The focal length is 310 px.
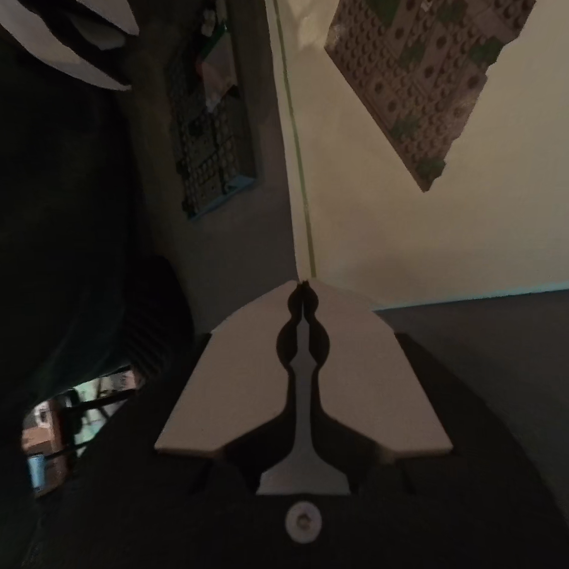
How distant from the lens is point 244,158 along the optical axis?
0.194 metres

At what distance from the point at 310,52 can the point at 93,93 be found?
31.1cm

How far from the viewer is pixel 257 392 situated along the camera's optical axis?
0.075m

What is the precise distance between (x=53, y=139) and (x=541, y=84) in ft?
1.248

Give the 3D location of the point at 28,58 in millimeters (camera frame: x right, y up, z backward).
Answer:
(-231, 204, -315)

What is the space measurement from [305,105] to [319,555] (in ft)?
0.559

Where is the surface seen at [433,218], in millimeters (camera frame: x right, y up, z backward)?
(56, 24, -113)

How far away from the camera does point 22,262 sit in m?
0.281

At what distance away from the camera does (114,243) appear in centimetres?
35.1

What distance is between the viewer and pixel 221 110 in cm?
19.8

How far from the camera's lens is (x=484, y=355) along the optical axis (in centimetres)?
10.4

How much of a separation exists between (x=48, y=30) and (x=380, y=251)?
7.86 inches

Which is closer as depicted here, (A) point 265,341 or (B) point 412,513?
(B) point 412,513

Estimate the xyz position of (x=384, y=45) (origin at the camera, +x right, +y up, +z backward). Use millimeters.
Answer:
(39, 91, -124)

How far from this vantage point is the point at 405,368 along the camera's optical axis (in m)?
0.079

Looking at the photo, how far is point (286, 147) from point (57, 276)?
0.255 metres

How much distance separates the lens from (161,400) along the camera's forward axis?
0.075m

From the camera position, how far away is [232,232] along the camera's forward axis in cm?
22.3

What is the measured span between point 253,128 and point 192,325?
17.2 centimetres
